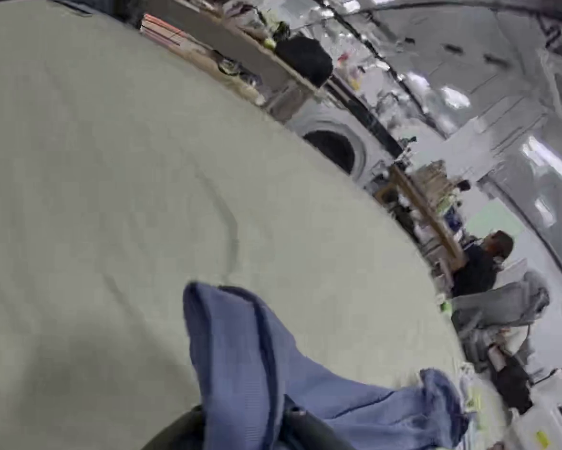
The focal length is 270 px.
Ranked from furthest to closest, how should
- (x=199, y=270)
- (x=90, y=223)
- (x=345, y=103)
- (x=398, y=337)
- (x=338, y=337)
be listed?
(x=345, y=103) > (x=398, y=337) > (x=338, y=337) > (x=199, y=270) > (x=90, y=223)

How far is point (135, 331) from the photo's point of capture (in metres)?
0.17

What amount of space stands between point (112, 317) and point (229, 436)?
146mm

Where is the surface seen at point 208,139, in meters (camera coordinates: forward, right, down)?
(0.451, -0.121, -0.152)

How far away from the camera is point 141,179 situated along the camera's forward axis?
275mm

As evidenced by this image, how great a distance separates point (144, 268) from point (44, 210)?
0.10m

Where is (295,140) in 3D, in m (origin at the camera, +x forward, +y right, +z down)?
(0.912, 0.054, -0.291)

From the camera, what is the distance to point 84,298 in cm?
15.6

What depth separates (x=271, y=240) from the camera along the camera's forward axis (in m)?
0.38

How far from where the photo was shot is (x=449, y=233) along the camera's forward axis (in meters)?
1.75

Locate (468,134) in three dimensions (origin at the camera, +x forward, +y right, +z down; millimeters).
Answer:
(5591, 4608, -2388)

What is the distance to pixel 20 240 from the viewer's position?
141 millimetres

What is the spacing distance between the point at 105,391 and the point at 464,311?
1.72 metres

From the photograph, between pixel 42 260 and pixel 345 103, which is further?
pixel 345 103

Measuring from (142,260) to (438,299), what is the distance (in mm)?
1103

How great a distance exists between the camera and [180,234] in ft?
0.87

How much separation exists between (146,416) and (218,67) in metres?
1.75

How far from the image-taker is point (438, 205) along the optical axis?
1.61m

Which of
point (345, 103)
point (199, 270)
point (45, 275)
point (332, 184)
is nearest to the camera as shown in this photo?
point (45, 275)

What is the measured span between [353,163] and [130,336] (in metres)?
1.46

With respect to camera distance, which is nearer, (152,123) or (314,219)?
(152,123)

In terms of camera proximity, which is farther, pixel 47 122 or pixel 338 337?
pixel 338 337

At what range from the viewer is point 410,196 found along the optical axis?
1.55 m
